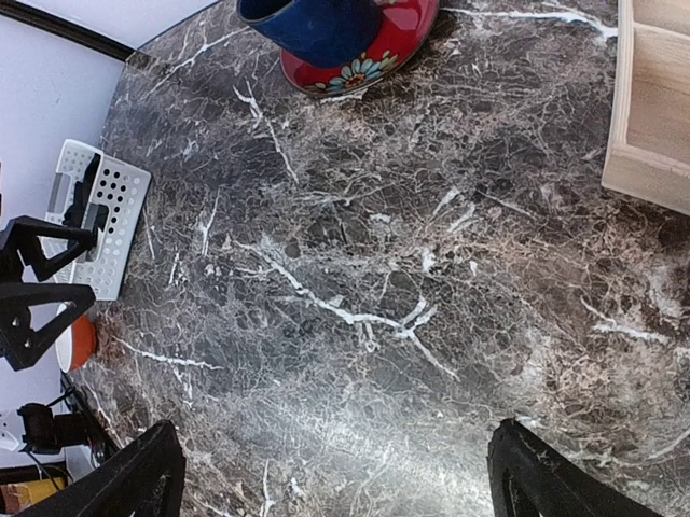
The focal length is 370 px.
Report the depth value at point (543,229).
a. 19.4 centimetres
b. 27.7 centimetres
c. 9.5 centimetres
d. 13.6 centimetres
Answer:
a.
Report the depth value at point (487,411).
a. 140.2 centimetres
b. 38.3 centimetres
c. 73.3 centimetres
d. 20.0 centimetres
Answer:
d.
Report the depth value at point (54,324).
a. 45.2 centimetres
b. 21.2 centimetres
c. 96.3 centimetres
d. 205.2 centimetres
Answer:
b.
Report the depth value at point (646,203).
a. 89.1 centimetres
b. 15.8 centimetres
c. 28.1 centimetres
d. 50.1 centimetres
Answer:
b.
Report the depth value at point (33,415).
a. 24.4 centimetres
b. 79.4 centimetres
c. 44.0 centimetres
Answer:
c.
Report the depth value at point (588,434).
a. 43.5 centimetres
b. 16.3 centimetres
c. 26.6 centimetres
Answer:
b.
